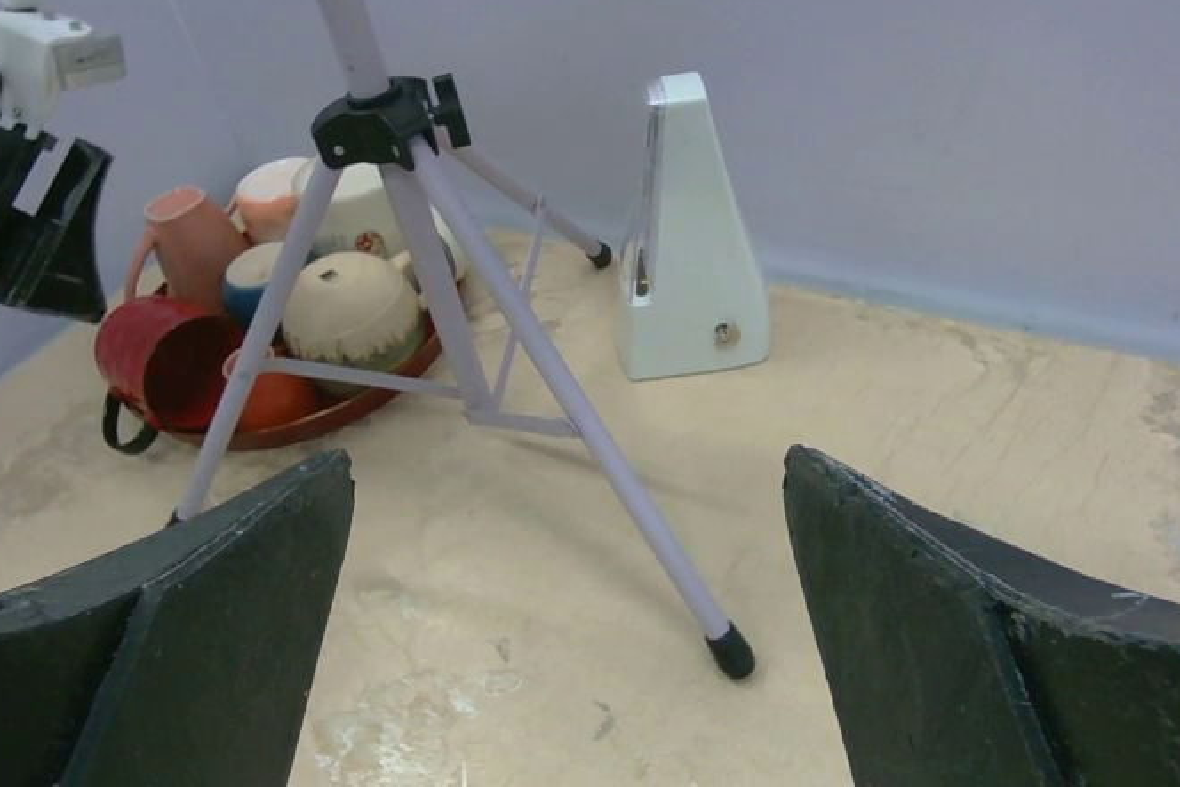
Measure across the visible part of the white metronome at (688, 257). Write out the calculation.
True span ≈ 20.2 cm
Edge pixels: (677, 75), (696, 372)
Span in the image = √((696 − 677)² + (372 − 75)²) = 298 px
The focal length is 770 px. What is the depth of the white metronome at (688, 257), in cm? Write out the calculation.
Distance from the camera = focal length × true span ÷ span in the image = 770 × 20.2 ÷ 298 = 52.2 cm
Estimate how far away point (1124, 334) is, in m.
0.532
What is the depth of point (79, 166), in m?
0.417
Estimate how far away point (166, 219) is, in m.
0.624
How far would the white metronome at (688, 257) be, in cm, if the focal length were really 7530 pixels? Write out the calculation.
Distance from the camera = focal length × true span ÷ span in the image = 7530 × 20.2 ÷ 298 = 510.4 cm
